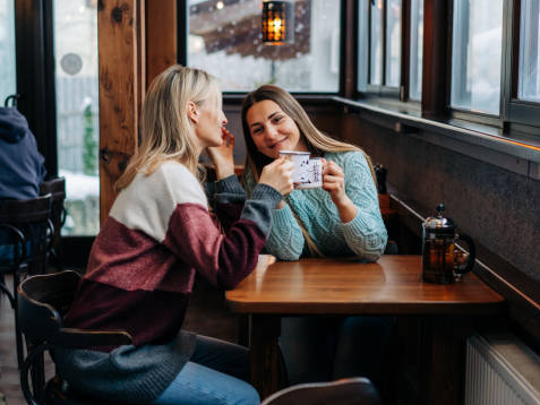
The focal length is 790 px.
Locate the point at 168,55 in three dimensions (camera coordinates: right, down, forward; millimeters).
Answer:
(-752, -1082, 5883)

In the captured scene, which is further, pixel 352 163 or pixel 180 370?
pixel 352 163

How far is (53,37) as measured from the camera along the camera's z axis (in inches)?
230

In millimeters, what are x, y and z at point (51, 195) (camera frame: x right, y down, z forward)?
(-1064, -36, 3873)

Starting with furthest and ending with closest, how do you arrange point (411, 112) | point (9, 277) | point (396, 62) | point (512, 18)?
point (9, 277) → point (396, 62) → point (411, 112) → point (512, 18)

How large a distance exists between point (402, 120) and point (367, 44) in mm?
2550

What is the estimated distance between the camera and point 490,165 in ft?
7.74

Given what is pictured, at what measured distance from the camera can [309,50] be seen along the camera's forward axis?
6380 millimetres

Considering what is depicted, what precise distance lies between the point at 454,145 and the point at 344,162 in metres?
0.36

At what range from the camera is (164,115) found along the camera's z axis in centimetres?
215

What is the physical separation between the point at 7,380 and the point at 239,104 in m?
3.25

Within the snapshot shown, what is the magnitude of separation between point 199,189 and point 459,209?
3.58ft

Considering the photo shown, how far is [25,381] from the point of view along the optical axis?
6.47 feet

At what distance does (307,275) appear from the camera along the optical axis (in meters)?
2.25

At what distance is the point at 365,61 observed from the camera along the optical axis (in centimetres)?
588

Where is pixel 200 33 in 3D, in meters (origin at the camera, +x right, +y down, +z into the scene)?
(-0.55, -1.35, 6.35)

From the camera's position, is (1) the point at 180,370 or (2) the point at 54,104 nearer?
(1) the point at 180,370

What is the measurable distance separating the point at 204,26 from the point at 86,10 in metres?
0.96

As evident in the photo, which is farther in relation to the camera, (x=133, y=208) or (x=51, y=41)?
(x=51, y=41)

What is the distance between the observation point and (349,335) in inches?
98.4

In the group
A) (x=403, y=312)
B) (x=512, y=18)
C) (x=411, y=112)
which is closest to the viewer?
(x=403, y=312)

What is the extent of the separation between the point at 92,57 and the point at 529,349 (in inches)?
183

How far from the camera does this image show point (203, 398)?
1915mm
